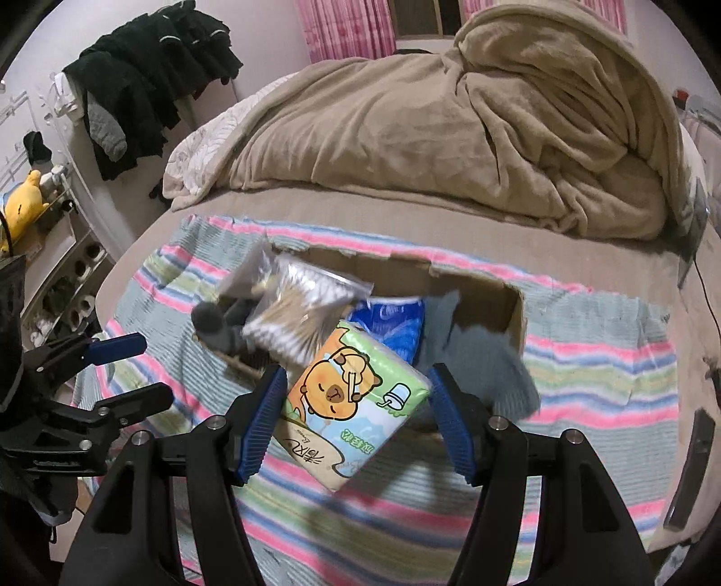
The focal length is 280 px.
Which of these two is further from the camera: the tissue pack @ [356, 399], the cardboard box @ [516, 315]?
I think the cardboard box.
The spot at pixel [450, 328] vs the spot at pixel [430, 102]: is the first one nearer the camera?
Yes
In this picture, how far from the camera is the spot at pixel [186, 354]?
Somewhere near 265 millimeters.
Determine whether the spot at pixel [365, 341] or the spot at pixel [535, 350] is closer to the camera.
The spot at pixel [365, 341] sits closer.
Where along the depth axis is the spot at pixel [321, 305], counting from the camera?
Looks like 202 millimeters.
